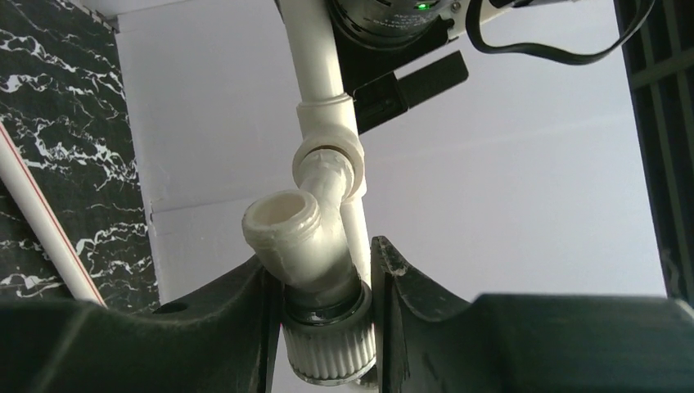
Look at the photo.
[request] Estimate how far from the lens the spot at (612, 143) is.
[reply] 67.9 cm
[request] What's the camera depth reading for the spot at (509, 140)?
[reply] 68.1 cm
[request] Along the viewing direction, how far away is the spot at (474, 19)?
[reply] 15.3 cm
[request] I'd like to know the distance between the spot at (474, 19) and the spot at (137, 59).
[reply] 73.2 cm
[request] How far does the camera sit from the spot at (137, 59)?
[reply] 68.4 cm
[request] the depth at the spot at (158, 246)?
[reply] 67.2 cm
[request] How much distance separates the camera from the spot at (248, 282)?
[reply] 9.0 cm
